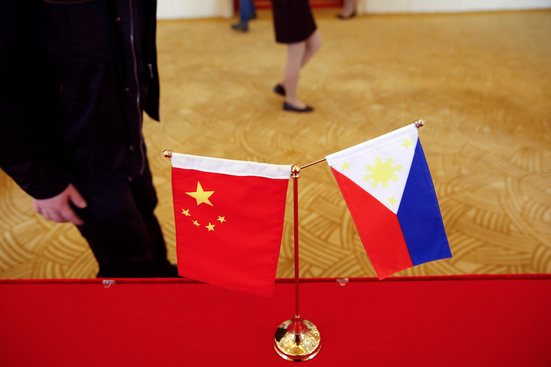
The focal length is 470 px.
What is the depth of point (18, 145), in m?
0.840
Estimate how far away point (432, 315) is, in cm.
86.3
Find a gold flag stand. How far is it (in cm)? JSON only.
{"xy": [297, 327], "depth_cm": 80.9}
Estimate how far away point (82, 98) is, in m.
0.909
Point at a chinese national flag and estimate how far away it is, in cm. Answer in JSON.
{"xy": [229, 220], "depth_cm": 75.6}
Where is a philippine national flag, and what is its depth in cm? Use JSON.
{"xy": [392, 201], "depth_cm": 74.9}
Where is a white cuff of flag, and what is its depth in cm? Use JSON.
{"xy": [231, 166], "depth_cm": 71.8}
